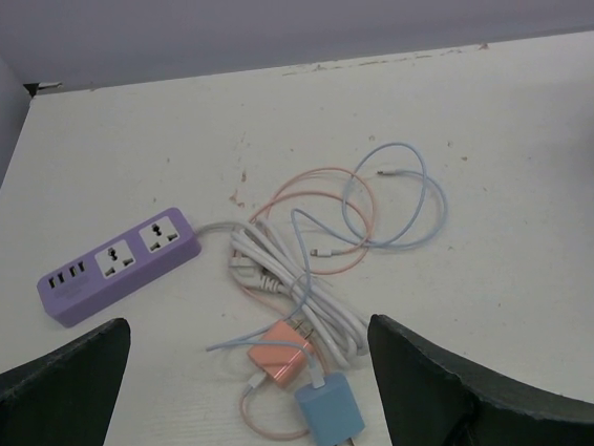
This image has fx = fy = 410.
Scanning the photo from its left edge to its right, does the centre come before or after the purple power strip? after
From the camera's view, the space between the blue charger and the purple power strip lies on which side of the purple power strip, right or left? right
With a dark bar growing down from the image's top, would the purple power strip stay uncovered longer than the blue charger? no
